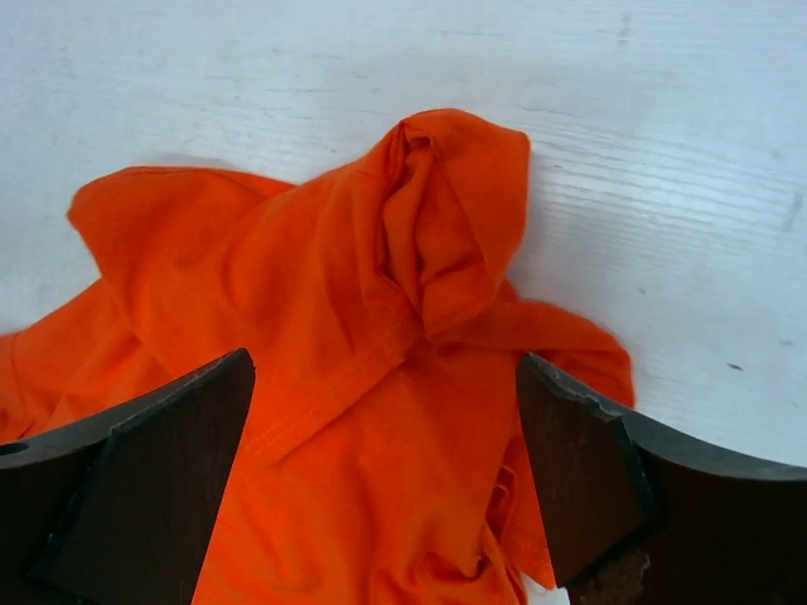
> How far are the gripper fingertips from the orange cloth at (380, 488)?
Roughly 15.3cm.
